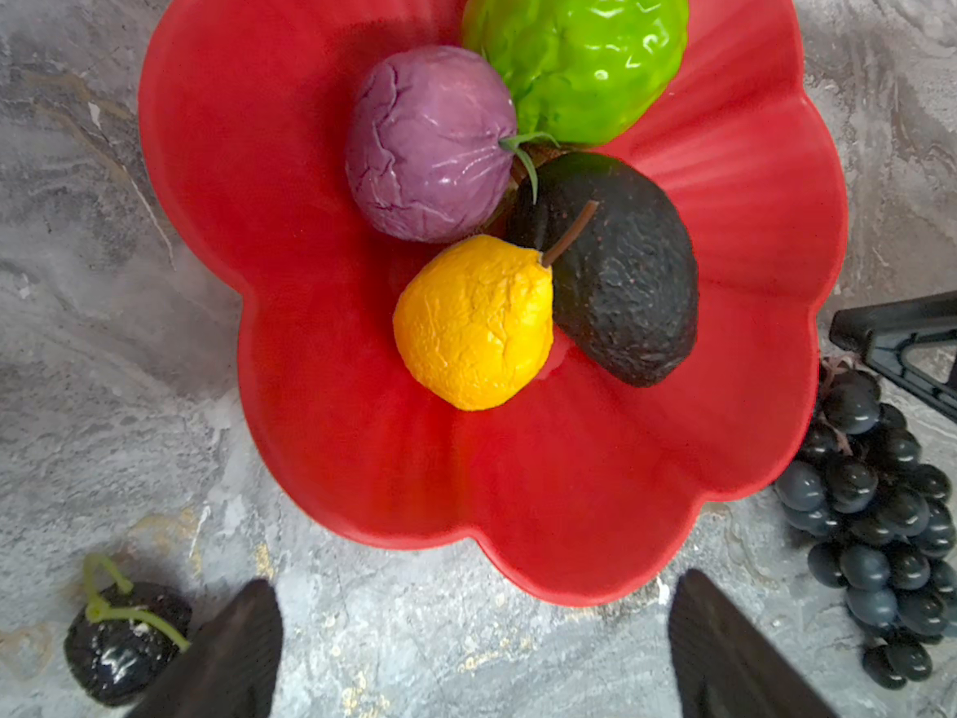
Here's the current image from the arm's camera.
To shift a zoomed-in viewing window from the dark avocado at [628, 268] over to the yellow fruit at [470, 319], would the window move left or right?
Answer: left
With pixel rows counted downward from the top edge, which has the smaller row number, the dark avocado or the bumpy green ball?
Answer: the bumpy green ball
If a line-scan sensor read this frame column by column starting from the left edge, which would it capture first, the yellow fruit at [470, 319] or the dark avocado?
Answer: the yellow fruit
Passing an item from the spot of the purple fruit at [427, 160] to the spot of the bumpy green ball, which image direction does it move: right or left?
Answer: right
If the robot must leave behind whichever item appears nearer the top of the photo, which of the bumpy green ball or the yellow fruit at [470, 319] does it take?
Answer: the yellow fruit
